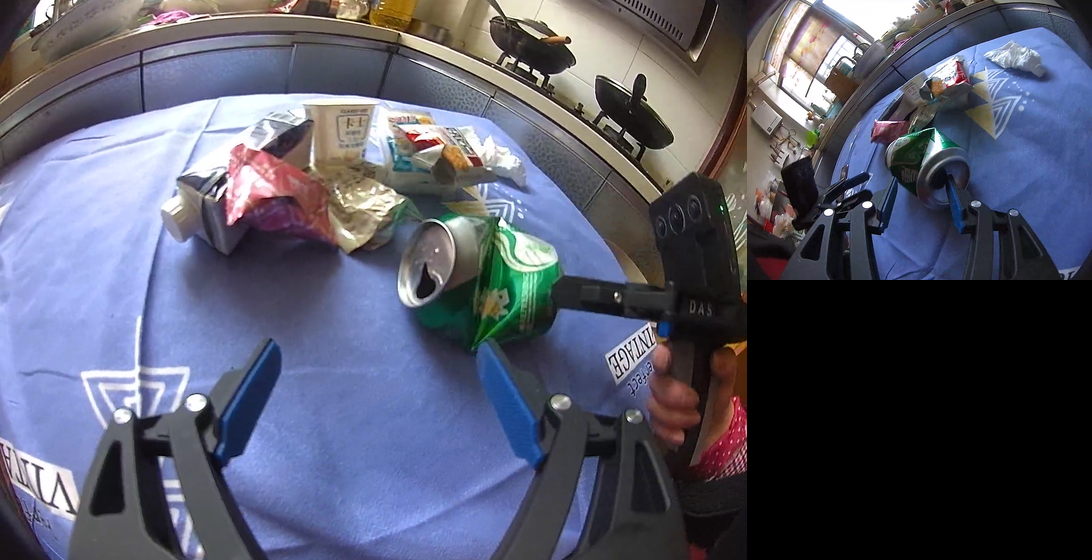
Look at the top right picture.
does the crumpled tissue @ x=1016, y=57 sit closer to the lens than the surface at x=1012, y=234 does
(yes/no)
no
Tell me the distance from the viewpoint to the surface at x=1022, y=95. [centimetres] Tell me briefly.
Relative to the camera, the surface at x=1022, y=95 sits at a depth of 12.7 cm.
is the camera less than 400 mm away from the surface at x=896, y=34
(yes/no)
no
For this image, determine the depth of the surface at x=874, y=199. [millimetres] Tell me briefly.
In camera coordinates, the surface at x=874, y=199 has a depth of 86 mm.
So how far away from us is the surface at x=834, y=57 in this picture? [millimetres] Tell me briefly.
The camera is separated from the surface at x=834, y=57 by 1055 mm.
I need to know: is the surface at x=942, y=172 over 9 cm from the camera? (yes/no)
yes
